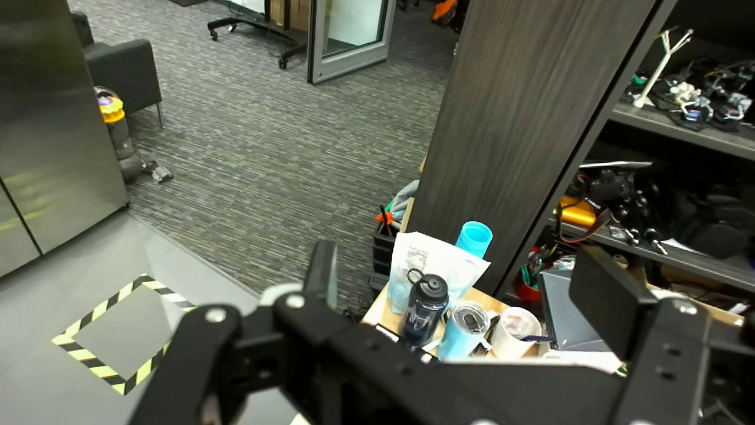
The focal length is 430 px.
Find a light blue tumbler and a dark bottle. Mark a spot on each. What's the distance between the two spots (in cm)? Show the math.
Light blue tumbler: pixel (460, 339), depth ~ 100.8 cm
Dark bottle: pixel (421, 314), depth ~ 102.5 cm
Offset across the image ~ 10.4 cm
Depth offset = 102.5 - 100.8 = 1.7 cm
Straight-line distance = sqrt(offset across the image**2 + depth offset**2) = sqrt(10.4**2 + 1.7**2) = 10.5 cm
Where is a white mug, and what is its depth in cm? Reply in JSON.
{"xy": [508, 337], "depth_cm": 104.6}
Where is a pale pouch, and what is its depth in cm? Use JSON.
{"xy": [427, 260], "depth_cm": 104.5}
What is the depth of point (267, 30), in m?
4.590
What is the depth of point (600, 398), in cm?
8.4
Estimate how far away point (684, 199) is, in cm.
132.2
